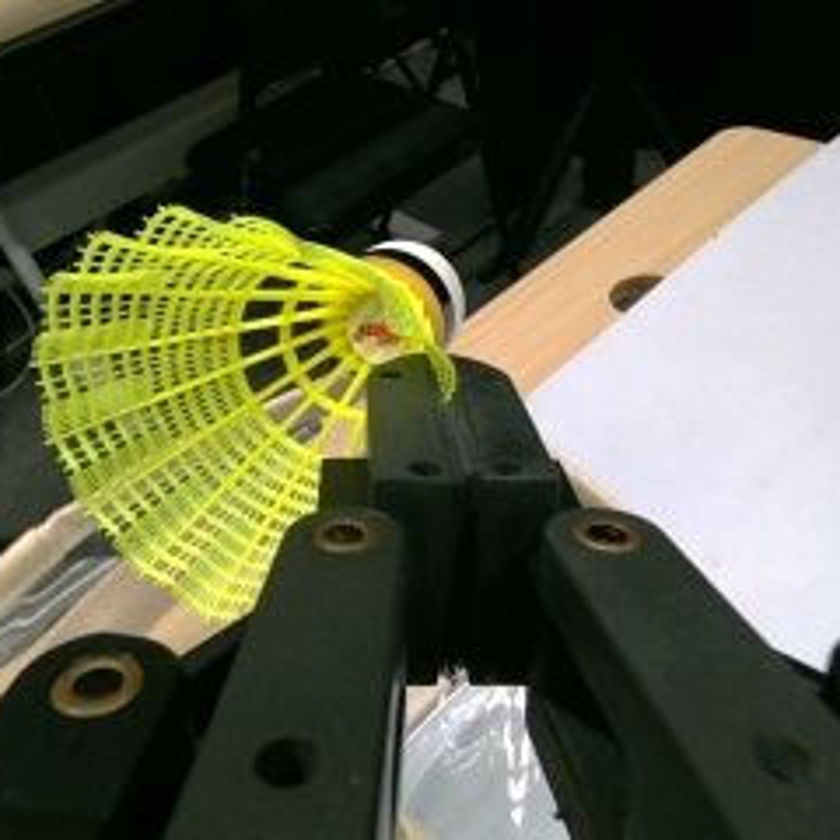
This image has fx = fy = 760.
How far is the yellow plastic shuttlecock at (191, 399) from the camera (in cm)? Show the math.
Real size: about 6.9 cm
Edge pixels: (89, 514), (328, 249)
Size in pixels = sqrt((328 - 89)^2 + (514 - 249)^2) = 357 px
Distance = focal length * real size / size in pixels = 760 * 6.9 / 357 = 14.7 cm
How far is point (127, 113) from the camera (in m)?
1.50
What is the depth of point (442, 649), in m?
0.09
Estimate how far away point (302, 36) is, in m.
0.98
